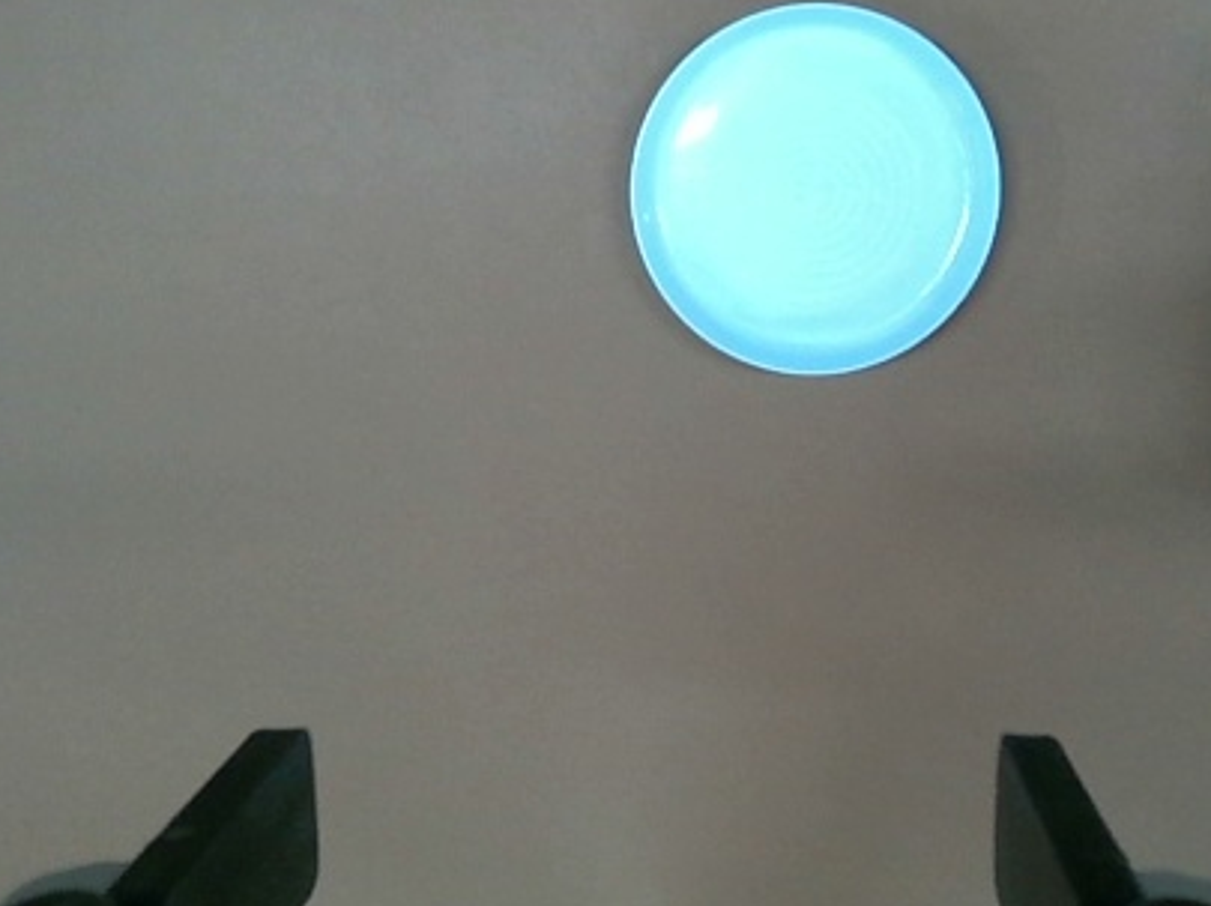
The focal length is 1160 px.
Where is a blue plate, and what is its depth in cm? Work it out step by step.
Pixel: (814, 168)
Opposite edges: (632, 188), (1000, 188)
Span in the image = 1000 - 632 = 368 px
Real span: about 18.5 cm
Depth = focal length * real span / span in the image = 1160 * 18.5 / 368 = 58.3 cm
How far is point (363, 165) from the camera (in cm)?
62.0
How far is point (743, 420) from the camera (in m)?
0.624
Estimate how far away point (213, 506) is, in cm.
65.9
